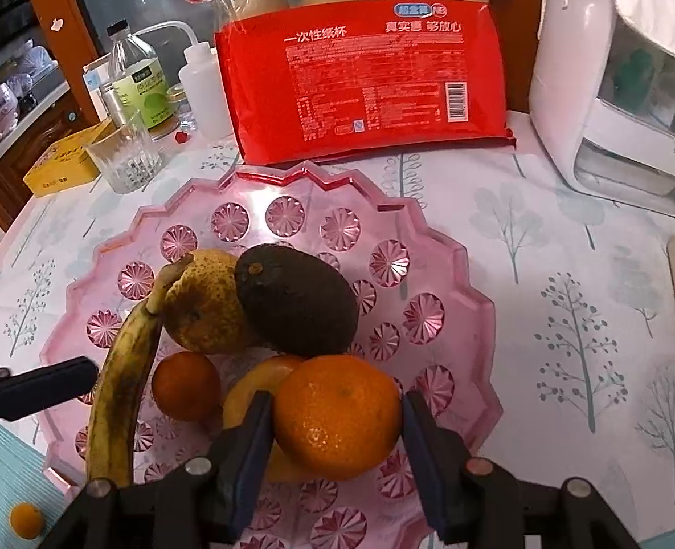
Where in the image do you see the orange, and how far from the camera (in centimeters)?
[337,415], 10.0 centimeters

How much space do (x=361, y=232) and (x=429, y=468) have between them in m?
0.170

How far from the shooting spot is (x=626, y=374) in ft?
0.620

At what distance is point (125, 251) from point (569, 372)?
33.4cm

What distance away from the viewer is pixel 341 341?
0.608 ft

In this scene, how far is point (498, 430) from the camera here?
18.6 centimetres

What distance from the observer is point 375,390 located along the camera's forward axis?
0.107 m

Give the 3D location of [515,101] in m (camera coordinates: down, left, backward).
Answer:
(-0.248, -0.245, -0.398)

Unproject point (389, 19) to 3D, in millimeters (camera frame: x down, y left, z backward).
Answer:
(-231, -46, -248)

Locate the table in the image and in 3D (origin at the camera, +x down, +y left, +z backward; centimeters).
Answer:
(591, 315), at (2.7, -20.2, -22.2)

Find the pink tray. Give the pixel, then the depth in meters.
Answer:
(474, 315), 0.164 meters

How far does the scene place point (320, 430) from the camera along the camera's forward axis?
9.8 centimetres

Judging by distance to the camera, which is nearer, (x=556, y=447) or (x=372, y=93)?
(x=556, y=447)

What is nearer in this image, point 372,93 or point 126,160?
point 372,93

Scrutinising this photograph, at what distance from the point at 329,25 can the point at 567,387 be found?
0.342m

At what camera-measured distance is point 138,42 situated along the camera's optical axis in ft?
1.104

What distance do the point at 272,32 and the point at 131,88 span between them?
25.1cm

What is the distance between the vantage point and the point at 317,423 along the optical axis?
0.099 metres

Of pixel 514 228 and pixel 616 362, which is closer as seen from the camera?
pixel 616 362

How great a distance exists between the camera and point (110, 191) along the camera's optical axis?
0.381 m
